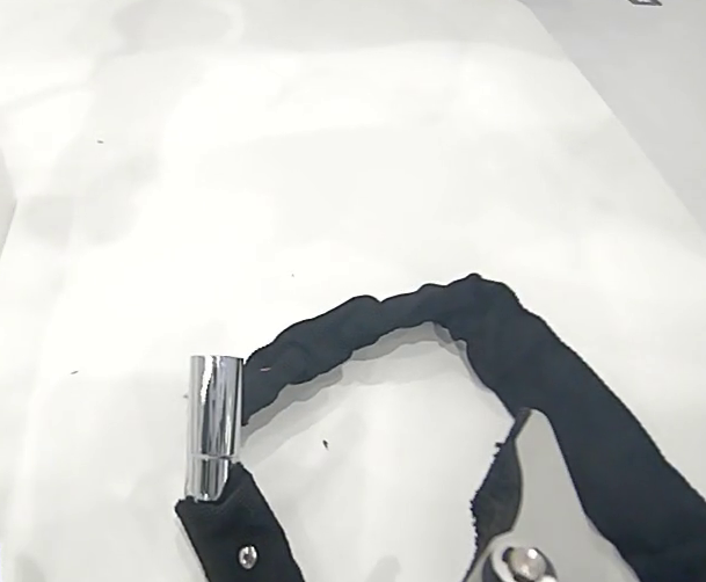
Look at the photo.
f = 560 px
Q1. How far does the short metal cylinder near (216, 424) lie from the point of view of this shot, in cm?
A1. 17.6 centimetres

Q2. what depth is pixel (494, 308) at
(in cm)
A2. 25.1 centimetres

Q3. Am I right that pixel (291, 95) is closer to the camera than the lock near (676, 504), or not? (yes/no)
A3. no

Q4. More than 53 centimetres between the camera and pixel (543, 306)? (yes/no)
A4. no

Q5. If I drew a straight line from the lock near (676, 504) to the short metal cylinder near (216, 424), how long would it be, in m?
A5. 0.159 metres

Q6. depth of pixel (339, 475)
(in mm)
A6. 210 millimetres

